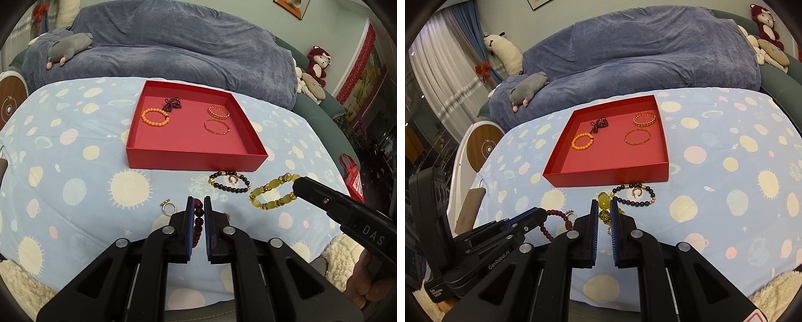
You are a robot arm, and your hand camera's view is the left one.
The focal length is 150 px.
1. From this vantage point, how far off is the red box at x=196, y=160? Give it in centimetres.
23.6 cm
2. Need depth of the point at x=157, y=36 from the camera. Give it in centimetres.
87.9 cm
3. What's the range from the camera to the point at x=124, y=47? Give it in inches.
32.6 in
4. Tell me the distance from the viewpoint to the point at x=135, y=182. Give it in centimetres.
21.8 cm
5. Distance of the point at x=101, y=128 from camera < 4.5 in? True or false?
false
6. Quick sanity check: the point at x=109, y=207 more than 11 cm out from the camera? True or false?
true
